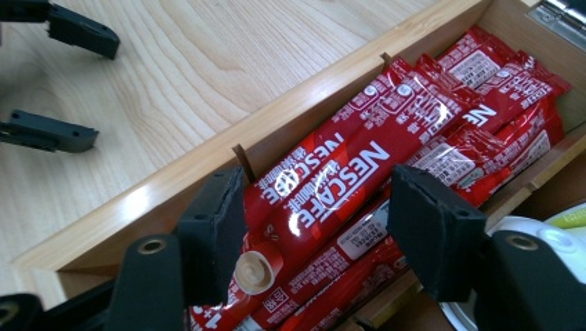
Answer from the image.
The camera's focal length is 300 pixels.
The depth of the point at <251, 36> is 0.23 metres.
Between the point at <144, 110> and the point at <354, 216>, the lens is nearest to the point at <354, 216>.
Of the point at <408, 255> and the top Nescafe stick at <325, 183>, the one in front from the camera's view is the point at <408, 255>.
Measured point to point, the thin wooden divider at <532, 180> and the top Nescafe stick at <325, 183> are 0.07 metres apart.
From where the picture was taken, the thin wooden divider at <532, 180> is about 0.10 metres away.
